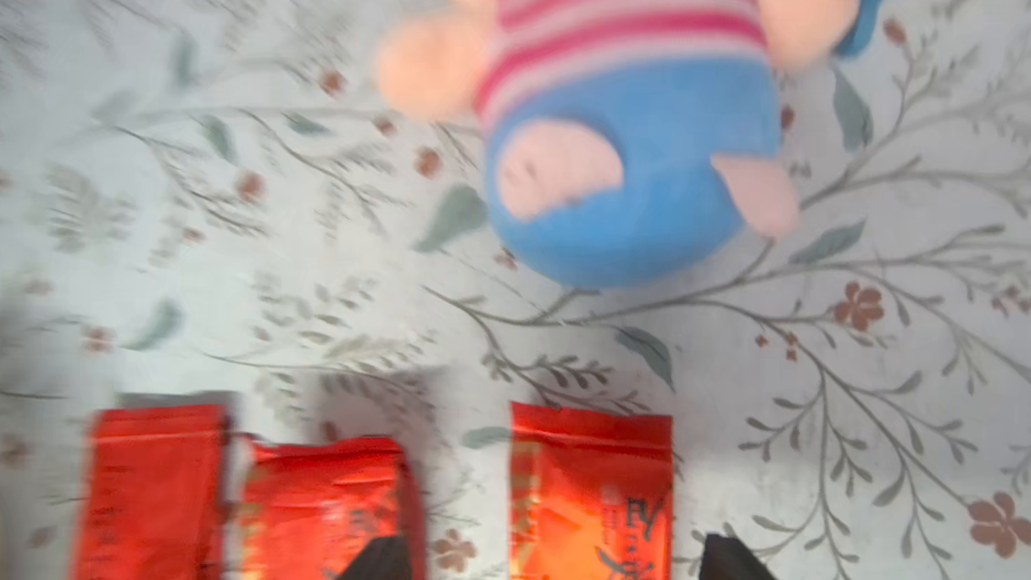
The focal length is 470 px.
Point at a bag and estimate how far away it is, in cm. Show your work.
Pixel: (589, 557)
Edge pixels: (510, 565), (669, 565)
Size in pixels = 669 - 510 = 159 px
True size ≈ 5.1 cm
Distance = focal length × true size / size in pixels = 470 × 5.1 / 159 = 15.1 cm
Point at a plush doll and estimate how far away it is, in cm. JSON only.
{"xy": [608, 45], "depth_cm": 11.0}
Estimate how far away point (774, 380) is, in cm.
16.3
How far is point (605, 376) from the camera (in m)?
0.171
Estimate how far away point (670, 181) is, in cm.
11.2
